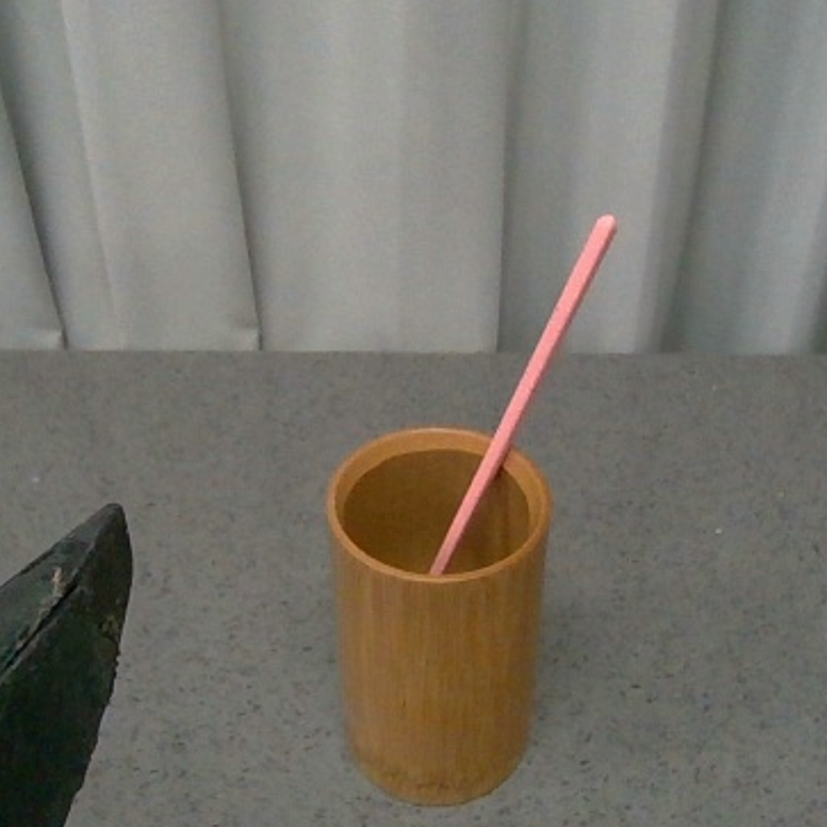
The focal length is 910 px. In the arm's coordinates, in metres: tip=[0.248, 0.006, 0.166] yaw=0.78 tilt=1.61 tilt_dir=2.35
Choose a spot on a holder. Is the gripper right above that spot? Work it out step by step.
Holder: pixel (436, 682)
Going straight down, the gripper lands: below the image
Error right in the image ≈ -0.004 m
Error up in the image ≈ 0.144 m
Image right, in the arm's axes = (cos(yaw), sin(yaw)) = (cos(0.78), sin(0.78)) = (0.711, 0.703)
Image up, in the arm's axes = (-sin(yaw), cos(yaw)) = (-0.703, 0.711)
Move = error right × image right + error up × image up = -0.004 × (0.711, 0.703) + 0.144 × (-0.703, 0.711) = (-0.104, 0.100) m
Goal = tip + move = (0.248, 0.006) + (-0.104, 0.100) = (0.144, 0.106) m
Distance to move = √((-0.104)² + 0.100²) = 0.144 m
Lined up (within 0.02 m)? 0.144 ≥ 0.02, so no
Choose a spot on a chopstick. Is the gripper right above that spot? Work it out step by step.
Chopstick: pixel (534, 370)
Going straight down, the gripper lands: below the image
Error right in the image ≈ 0.034 m
Error up in the image ≈ 0.209 m
Image right, in the arm's axes = (cos(yaw), sin(yaw)) = (cos(0.78), sin(0.78)) = (0.711, 0.703)
Image up, in the arm's axes = (-sin(yaw), cos(yaw)) = (-0.703, 0.711)
Move = error right × image right + error up × image up = 0.034 × (0.711, 0.703) + 0.209 × (-0.703, 0.711) = (-0.123, 0.173) m
Goal = tip + move = (0.248, 0.006) + (-0.123, 0.173) = (0.125, 0.179) m
Distance to move = √((-0.123)² + 0.173²) = 0.212 m
Lined up (within 0.02 m)? 0.212 ≥ 0.02, so no
